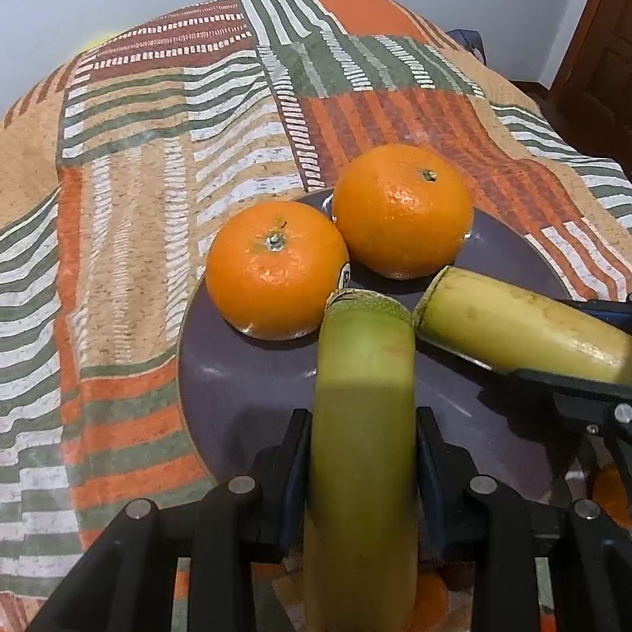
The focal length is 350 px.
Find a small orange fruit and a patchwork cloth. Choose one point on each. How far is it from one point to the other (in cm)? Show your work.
Small orange fruit: pixel (278, 258), depth ≈ 13.0 cm
Patchwork cloth: pixel (91, 206), depth ≈ 18.8 cm
Gap in the image plane ≈ 17.8 cm
Depth gap = 18.8 - 13.0 = 5.8 cm
Straight-line distance = sqrt(gap in the image plane^2 + depth gap^2) = sqrt(17.8^2 + 5.8^2) = 18.7 cm
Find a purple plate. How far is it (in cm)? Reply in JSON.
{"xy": [240, 387], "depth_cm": 14.4}
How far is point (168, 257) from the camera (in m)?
0.182
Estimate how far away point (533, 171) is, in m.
0.226
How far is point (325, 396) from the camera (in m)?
0.100
